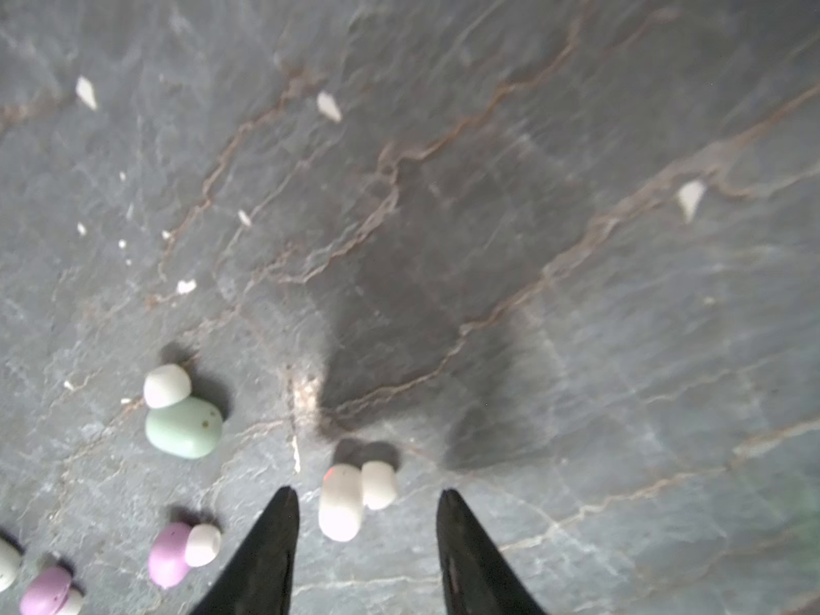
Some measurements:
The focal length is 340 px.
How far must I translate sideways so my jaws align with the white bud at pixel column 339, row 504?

8 mm left

